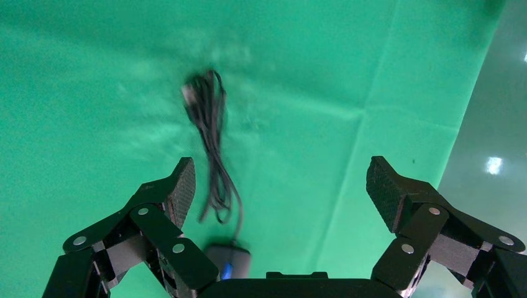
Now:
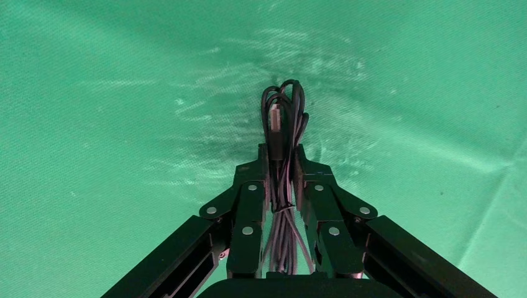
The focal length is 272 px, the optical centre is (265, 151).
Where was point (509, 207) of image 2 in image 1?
[368, 140]
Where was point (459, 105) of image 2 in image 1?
[320, 73]
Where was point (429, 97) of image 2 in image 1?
[299, 69]
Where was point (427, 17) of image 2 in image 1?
[287, 15]
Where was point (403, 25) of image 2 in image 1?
[271, 22]
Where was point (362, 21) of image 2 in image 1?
[243, 21]
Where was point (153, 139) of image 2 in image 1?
[105, 116]
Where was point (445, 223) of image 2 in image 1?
[327, 156]
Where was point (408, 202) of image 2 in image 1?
[298, 144]
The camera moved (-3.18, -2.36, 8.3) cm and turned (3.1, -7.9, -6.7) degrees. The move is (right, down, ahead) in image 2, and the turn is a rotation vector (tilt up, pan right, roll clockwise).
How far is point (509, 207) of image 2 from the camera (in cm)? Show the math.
In image 1: (368, 140)
Lens distortion: small
Corrected for the turn = (368, 140) rotated by (-3.1, 7.9, 6.7) degrees = (413, 170)
Disparity in x = 413 - 509 = -96 px
Pixels from centre = 413 - 265 = 148 px
Depth = (focal length * move right - pixels from centre * move ahead) / disparity = (272 * (-3.18) - 148 * 8.3) / (-96) = (-864.96 - 1228.4) / (-96) = -2093.36 / (-96) = 21.8 cm
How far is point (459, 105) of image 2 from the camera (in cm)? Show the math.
In image 1: (320, 73)
Lens distortion: small
Corrected for the turn = (320, 73) rotated by (-3.1, 7.9, 6.7) degrees = (368, 95)
Disparity in x = 368 - 459 = -91 px
Pixels from centre = 368 - 265 = 103 px
Depth = (focal length * move right - pixels from centre * move ahead) / disparity = (272 * (-3.18) - 103 * 8.3) / (-91) = (-864.96 - 854.9) / (-91) = -1719.86 / (-91) = 18.9 cm
